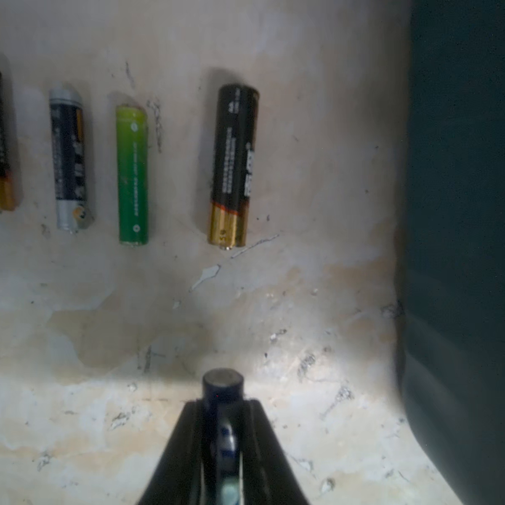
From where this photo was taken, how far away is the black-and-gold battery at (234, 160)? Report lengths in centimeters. Approximately 9.1 cm.
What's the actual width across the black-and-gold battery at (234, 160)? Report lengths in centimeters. Approximately 1.3 cm.
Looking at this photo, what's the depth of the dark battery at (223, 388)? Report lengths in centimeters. Approximately 8.3 cm.
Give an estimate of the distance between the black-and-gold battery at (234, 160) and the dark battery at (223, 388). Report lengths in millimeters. Approximately 66 mm.
